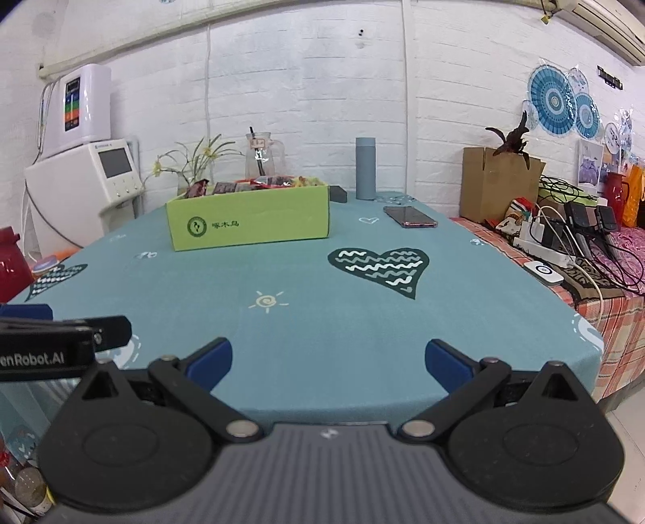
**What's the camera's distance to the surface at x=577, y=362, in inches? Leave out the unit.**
7.9

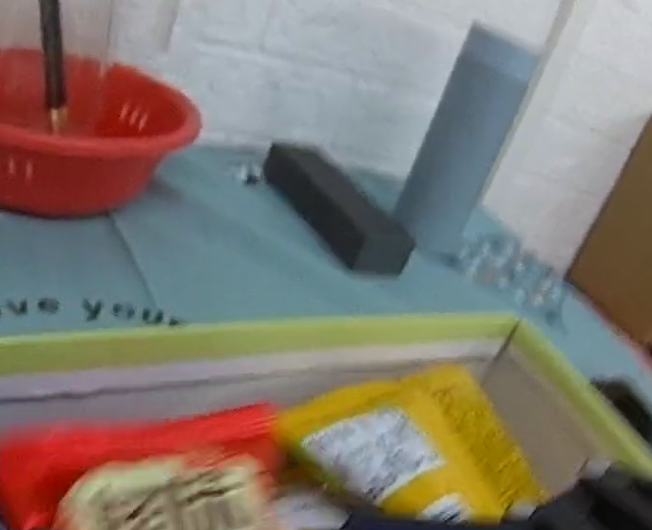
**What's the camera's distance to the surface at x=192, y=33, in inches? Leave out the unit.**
21.2

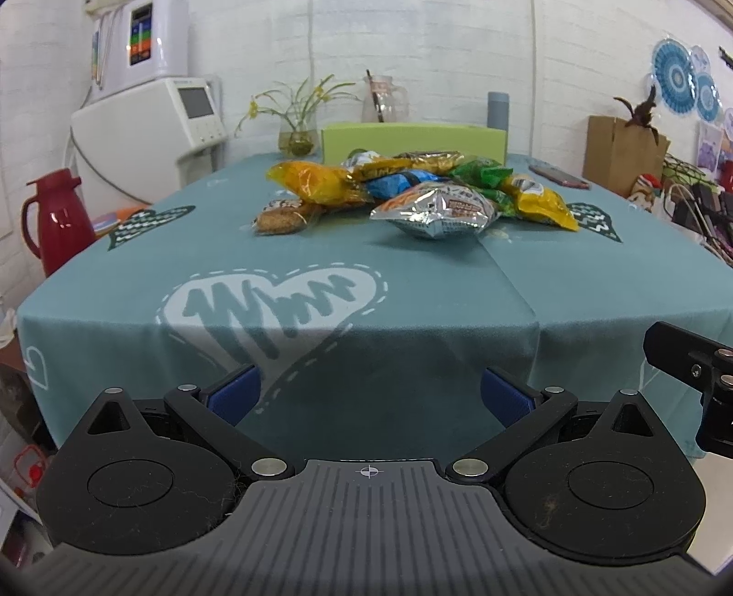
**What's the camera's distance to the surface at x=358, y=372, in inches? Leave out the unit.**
7.8

